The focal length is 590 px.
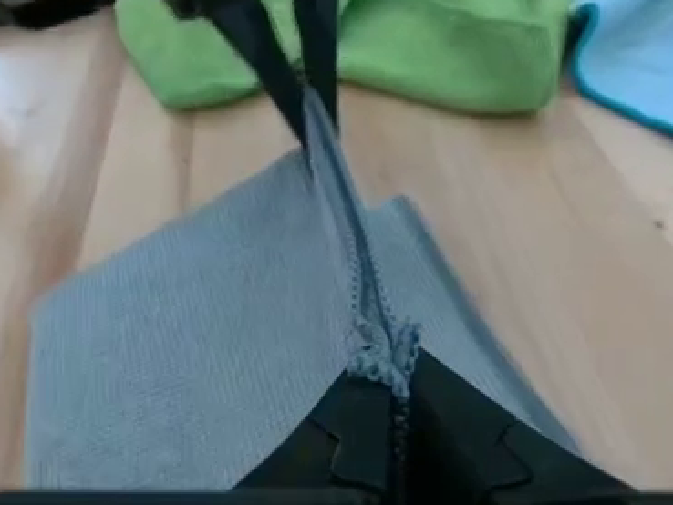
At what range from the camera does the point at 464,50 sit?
0.299m

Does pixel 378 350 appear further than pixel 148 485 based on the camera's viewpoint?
No

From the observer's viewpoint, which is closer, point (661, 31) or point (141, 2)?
point (661, 31)

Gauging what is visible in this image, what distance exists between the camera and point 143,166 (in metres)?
0.292

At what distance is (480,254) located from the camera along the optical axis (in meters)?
0.230

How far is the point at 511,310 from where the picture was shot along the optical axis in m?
0.210

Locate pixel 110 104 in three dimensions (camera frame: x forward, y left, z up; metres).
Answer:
(0.337, 0.129, 0.084)

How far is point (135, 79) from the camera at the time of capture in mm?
354

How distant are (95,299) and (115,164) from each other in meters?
0.095

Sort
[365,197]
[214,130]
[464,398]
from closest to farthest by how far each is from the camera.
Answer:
[464,398], [365,197], [214,130]

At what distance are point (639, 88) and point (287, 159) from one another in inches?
6.81

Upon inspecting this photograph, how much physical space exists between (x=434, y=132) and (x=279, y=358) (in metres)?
0.149

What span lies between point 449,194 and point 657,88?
12.2 cm

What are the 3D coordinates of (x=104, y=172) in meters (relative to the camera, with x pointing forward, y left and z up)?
(0.293, 0.115, 0.040)

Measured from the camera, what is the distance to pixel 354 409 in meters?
0.077

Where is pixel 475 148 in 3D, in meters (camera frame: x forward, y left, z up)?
(0.275, -0.064, 0.048)

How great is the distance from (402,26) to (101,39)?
207mm

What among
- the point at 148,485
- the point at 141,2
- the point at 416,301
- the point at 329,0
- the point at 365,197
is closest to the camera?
the point at 148,485

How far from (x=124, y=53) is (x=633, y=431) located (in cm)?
35.1

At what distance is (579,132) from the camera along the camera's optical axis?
0.276 metres

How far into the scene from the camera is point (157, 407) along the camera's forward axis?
0.186 m

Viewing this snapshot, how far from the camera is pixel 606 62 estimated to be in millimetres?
300

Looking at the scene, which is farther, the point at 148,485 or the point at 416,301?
the point at 416,301
